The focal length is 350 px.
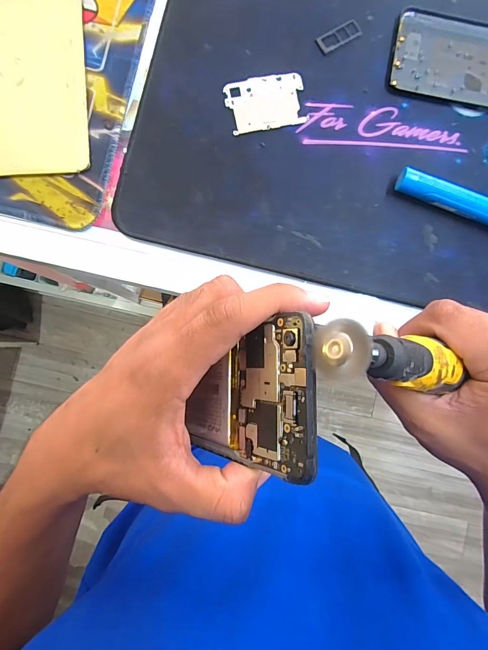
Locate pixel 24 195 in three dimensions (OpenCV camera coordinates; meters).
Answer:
(-0.175, -0.103, 0.277)

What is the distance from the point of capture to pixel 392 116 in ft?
0.969

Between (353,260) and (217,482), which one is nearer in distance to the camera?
(217,482)

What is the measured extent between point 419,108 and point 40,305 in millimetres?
1324

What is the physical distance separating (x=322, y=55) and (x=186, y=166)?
152 millimetres

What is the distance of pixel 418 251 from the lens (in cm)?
28.9

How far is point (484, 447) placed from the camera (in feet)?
0.607

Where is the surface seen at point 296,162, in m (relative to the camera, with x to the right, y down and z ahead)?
(0.044, -0.136, 0.289)

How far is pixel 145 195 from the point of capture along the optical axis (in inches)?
11.10

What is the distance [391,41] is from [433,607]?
40.7 cm

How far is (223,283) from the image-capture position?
7.03 inches

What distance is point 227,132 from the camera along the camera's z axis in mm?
287

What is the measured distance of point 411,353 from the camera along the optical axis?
153 millimetres

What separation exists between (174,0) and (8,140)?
18.3 cm

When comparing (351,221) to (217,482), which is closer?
(217,482)

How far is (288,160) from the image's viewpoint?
28.9 centimetres

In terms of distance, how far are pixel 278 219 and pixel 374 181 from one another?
8.8 cm

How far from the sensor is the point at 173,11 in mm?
294

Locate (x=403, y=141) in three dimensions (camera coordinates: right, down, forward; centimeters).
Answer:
(13.5, -15.5, 29.4)

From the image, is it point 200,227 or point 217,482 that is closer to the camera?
point 217,482

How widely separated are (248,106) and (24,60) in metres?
0.184
